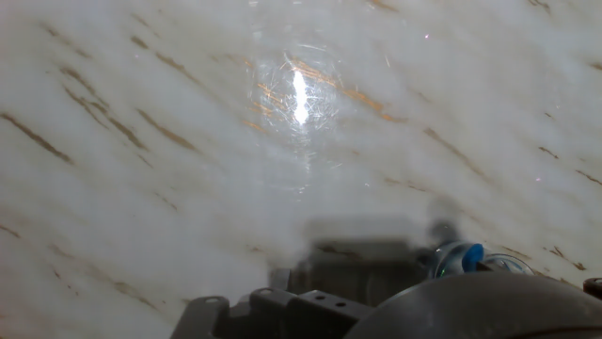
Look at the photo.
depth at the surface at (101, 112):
423 millimeters
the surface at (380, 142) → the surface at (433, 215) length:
90 millimeters
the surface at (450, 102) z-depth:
423 millimeters
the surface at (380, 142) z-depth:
424 millimeters
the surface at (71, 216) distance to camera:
426 millimeters
